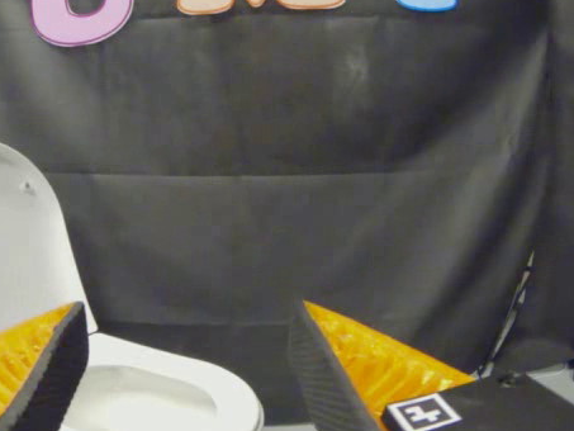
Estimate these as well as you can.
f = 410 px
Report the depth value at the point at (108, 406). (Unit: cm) 50.9
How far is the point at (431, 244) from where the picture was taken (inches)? 33.4
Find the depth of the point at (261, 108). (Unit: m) 0.755
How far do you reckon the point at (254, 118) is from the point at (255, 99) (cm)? 4.1
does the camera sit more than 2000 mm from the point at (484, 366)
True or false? False.
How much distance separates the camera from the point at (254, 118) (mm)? 760
